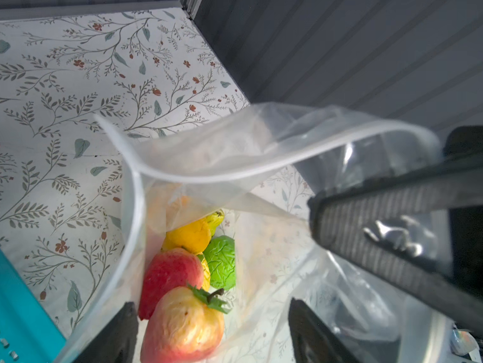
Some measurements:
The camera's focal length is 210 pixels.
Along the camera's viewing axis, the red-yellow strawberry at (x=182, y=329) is 15.3 cm out.
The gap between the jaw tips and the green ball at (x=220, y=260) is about 22.1 cm.
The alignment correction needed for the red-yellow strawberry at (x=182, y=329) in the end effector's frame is 2.1 cm left and 6.4 cm down.
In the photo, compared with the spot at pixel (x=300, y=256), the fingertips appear lower.
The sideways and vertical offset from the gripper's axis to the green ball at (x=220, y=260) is 1.2 cm right and 13.6 cm down.
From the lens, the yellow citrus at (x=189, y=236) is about 25.5 cm away.
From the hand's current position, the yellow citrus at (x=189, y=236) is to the left.
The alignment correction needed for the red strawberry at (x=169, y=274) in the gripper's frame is 4.1 cm left and 7.3 cm down.
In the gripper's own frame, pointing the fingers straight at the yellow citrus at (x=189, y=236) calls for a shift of 2.7 cm left and 7.2 cm down.
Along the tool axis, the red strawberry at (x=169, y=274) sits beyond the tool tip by 9.1 cm.
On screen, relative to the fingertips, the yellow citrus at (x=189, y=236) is higher.
